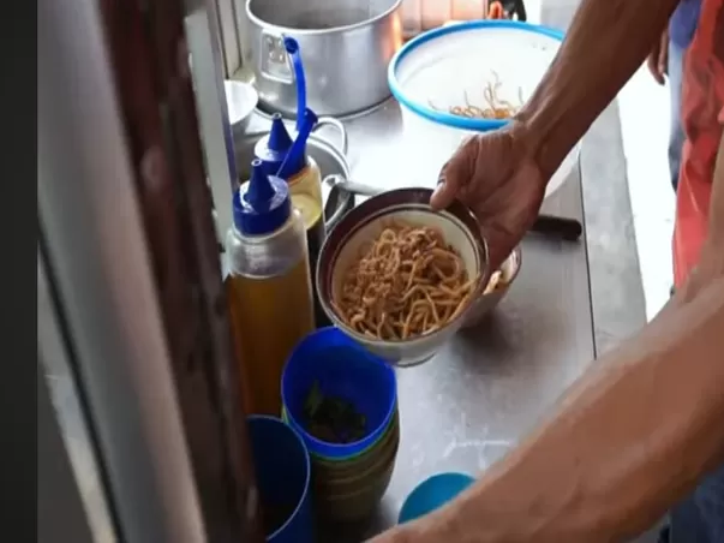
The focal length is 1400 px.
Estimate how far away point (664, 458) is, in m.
1.02
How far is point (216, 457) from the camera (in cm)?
102.2
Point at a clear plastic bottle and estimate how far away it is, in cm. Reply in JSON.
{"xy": [267, 285], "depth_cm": 128.0}
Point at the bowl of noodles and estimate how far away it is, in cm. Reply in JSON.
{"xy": [402, 274], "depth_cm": 129.3}
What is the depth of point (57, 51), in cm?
84.8
